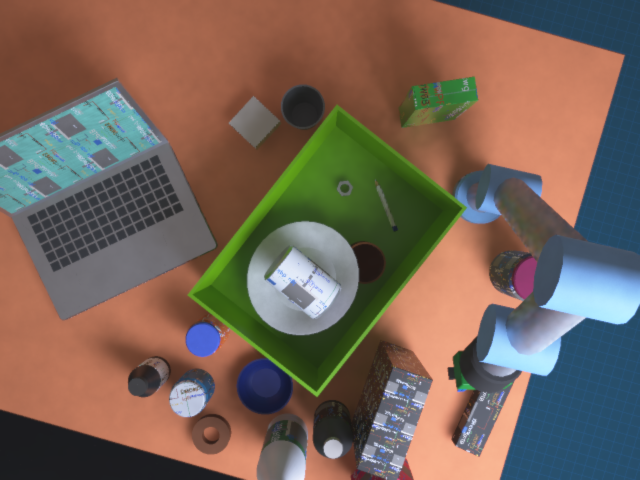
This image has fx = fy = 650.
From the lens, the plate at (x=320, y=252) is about 44 inches away.
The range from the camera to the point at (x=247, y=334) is 41 inches.
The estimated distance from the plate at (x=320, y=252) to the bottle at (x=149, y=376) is 14 inches.
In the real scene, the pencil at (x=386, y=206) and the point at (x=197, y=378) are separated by 18 inches, point to point.
